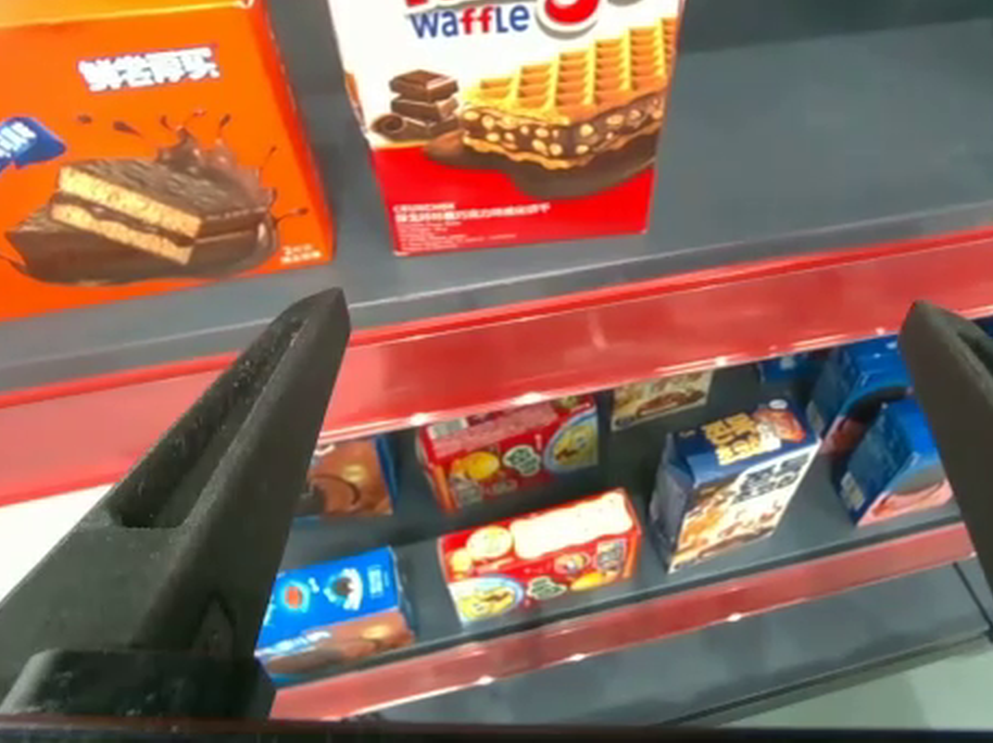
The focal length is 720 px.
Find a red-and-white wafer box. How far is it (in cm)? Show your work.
Pixel: (507, 92)
Edge pixels: (355, 107), (665, 107)
Size in the image = 665 − 355 = 310 px
Physical size ≈ 9.5 cm
Distance from the camera = focal length × physical size / size in the image = 720 × 9.5 / 310 = 22.1 cm
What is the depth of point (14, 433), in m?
0.232
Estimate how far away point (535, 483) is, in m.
0.612
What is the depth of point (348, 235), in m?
0.263
